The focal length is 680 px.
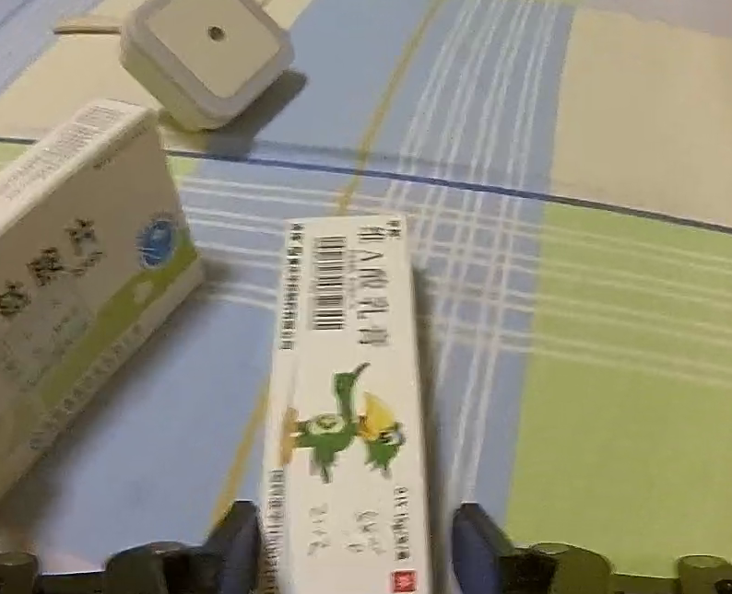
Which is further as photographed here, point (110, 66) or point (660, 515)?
point (110, 66)

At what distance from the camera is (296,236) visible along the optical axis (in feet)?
0.69

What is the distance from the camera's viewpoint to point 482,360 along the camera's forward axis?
21.1 cm

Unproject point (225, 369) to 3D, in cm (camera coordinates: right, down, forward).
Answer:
(-4.4, 2.3, 21.3)

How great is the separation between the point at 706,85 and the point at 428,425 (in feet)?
0.79

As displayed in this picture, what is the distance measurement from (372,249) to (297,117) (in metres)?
0.12

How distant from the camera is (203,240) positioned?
25.2cm

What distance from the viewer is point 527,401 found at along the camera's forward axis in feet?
0.66

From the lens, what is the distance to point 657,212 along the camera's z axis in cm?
25.2

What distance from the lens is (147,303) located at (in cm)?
21.4

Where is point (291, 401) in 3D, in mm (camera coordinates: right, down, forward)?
(-16, 23, 151)

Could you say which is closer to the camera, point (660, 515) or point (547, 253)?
point (660, 515)

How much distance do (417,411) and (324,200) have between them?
133mm

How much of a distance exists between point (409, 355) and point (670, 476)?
0.09 m

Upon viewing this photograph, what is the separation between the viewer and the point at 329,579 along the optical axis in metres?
0.13

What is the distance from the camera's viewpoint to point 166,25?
26.3cm

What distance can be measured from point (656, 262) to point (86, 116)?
0.20m

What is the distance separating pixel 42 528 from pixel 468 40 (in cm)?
29.4

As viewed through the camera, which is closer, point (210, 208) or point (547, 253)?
point (547, 253)

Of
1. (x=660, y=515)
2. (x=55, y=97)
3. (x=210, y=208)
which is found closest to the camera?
(x=660, y=515)

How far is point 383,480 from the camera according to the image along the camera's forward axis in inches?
5.45

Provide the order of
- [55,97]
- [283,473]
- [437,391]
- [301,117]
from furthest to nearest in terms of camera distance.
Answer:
[55,97], [301,117], [437,391], [283,473]

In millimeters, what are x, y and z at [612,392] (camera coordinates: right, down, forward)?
(76, 28, 201)
